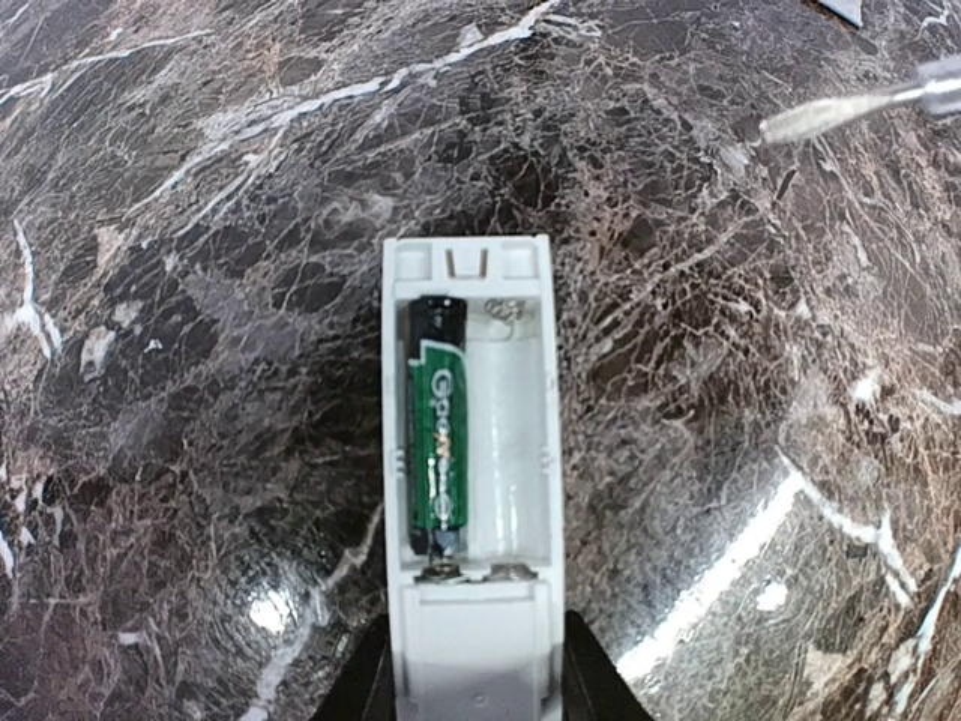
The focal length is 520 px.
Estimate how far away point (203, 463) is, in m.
0.12
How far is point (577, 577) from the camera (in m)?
0.11
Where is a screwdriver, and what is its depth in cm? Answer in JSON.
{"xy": [816, 119], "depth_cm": 14.3}
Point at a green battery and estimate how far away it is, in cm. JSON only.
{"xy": [439, 316], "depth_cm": 8.5}
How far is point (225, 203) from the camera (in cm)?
13.6
